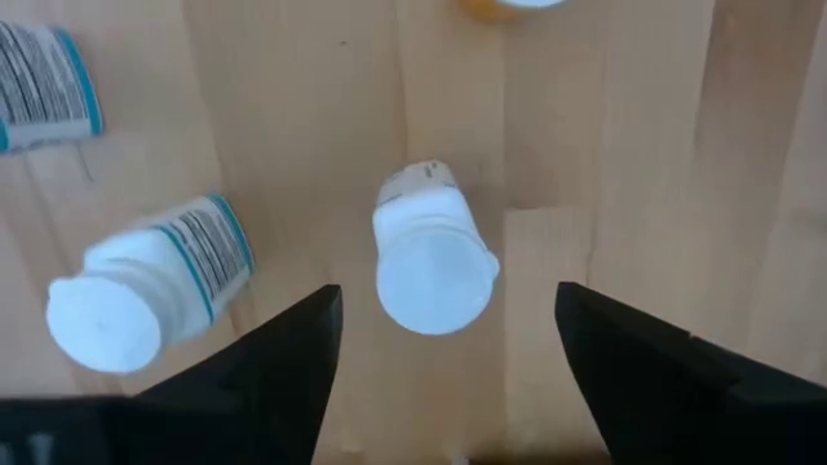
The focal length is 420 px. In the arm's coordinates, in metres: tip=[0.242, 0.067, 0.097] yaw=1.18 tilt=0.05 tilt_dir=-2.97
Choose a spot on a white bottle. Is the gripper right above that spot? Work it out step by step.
White bottle: pixel (433, 262)
Spot straight below the gripper: (447, 267)
Gap right in the image ≈ -0.005 m
Gap up in the image ≈ 0.001 m
Image right, in the arm's axes = (cos(yaw), sin(yaw)) = (cos(1.18), sin(1.18)) = (0.381, 0.925)
Image up, in the arm's axes = (-sin(yaw), cos(yaw)) = (-0.925, 0.381)
Move = gap right × image right + gap up × image up = -0.005 × (0.381, 0.925) + 0.001 × (-0.925, 0.381) = (-0.003, -0.004) m
Goal = tip + move = (0.242, 0.067) + (-0.003, -0.004) = (0.239, 0.063) m
Distance to move = √((-0.003)² + (-0.004)²) = 0.005 m
Lined up (within 0.02 m)? 0.005 < 0.02, so yes
